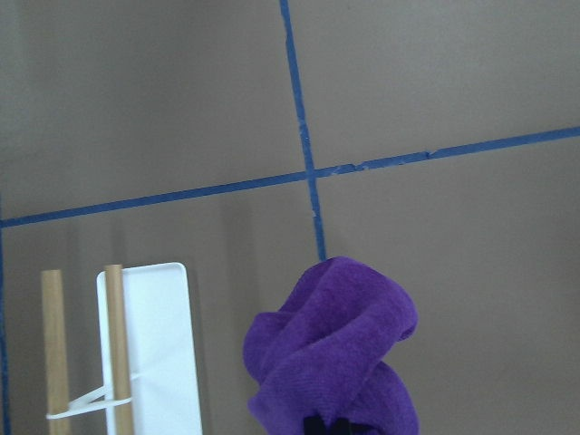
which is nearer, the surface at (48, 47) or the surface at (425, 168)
the surface at (425, 168)
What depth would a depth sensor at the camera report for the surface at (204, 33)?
20.2 in
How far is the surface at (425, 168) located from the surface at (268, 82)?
8.1 in
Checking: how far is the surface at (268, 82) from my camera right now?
19.4 in
